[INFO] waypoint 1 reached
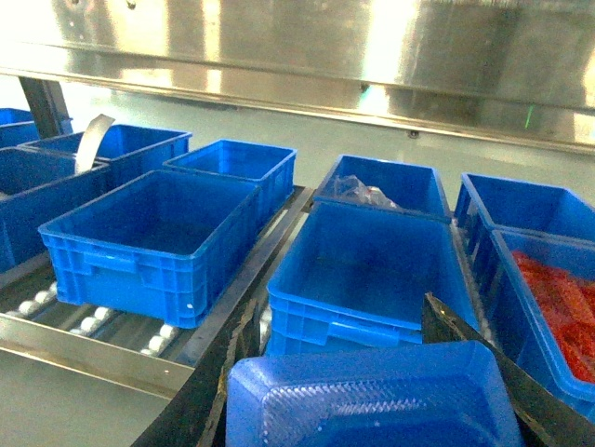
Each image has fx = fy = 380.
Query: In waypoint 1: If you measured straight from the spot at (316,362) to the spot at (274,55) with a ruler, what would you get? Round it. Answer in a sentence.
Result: The vector from the spot at (316,362) to the spot at (274,55) has a length of 0.29 m.
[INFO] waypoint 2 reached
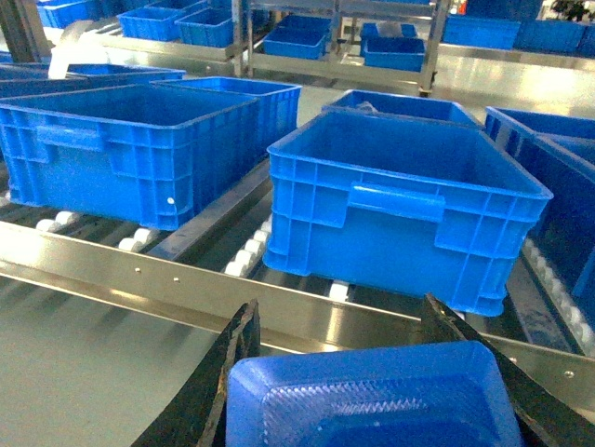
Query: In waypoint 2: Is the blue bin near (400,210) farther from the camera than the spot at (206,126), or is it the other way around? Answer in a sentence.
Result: Of the blue bin near (400,210) and the spot at (206,126), the more distant from the viewpoint is the spot at (206,126).
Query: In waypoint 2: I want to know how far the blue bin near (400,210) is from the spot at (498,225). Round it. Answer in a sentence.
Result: The vector from the blue bin near (400,210) to the spot at (498,225) has a length of 0.11 m.
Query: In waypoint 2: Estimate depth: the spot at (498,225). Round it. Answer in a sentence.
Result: The spot at (498,225) appears at a camera distance of 0.41 m.
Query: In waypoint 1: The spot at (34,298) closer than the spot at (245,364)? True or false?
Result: False
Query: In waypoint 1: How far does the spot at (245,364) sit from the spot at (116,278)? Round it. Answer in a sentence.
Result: From the spot at (116,278) to the spot at (245,364) it is 0.72 m.
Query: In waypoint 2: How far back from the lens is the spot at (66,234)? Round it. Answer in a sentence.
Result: Looking through the camera, the spot at (66,234) is about 0.60 m away.
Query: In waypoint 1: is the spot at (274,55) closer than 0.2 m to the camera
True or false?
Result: False
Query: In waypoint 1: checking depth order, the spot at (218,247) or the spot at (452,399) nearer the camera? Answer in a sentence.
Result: Weighing the spot at (218,247) against the spot at (452,399) for camera distance, the nearer is the spot at (452,399).
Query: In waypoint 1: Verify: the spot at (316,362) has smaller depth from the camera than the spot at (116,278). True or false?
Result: True
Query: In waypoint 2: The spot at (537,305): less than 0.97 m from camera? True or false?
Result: True
